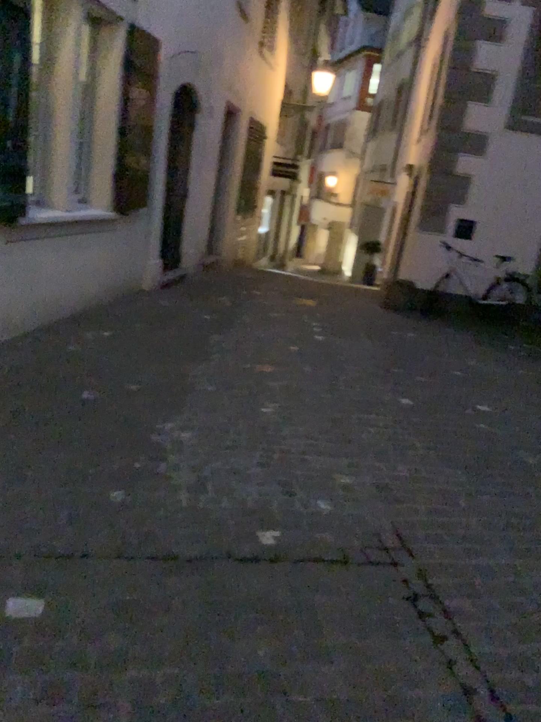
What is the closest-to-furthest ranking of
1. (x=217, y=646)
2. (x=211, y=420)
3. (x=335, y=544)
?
1. (x=217, y=646)
2. (x=335, y=544)
3. (x=211, y=420)

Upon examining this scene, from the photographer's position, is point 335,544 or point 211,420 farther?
point 211,420

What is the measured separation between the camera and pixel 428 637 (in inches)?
80.4

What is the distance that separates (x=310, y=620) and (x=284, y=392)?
7.86 ft

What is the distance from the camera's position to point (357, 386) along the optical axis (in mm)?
4711

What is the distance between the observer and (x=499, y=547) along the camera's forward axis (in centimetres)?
264

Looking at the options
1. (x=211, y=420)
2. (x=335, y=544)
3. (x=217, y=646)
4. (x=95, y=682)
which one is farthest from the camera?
(x=211, y=420)

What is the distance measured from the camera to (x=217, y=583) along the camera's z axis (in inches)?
83.4

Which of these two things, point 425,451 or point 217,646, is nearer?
point 217,646

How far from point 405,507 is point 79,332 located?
3.07 m

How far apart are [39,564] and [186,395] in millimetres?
1956

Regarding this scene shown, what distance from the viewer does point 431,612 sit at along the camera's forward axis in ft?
7.13

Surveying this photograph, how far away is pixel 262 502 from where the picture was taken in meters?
2.75

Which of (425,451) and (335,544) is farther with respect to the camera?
(425,451)

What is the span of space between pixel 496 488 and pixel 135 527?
1.93 meters

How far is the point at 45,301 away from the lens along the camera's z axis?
15.9 ft

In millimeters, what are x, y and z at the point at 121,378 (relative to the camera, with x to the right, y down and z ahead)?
(-998, 167, 4055)

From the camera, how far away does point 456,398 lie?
4684mm

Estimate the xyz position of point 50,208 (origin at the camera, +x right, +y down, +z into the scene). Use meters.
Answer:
(-1.77, -1.16, 4.87)

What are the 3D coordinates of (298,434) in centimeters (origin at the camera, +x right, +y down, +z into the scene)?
(18, 49, 362)

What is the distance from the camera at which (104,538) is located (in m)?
2.27

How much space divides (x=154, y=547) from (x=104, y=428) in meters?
1.12

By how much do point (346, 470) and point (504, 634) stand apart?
1.25 meters
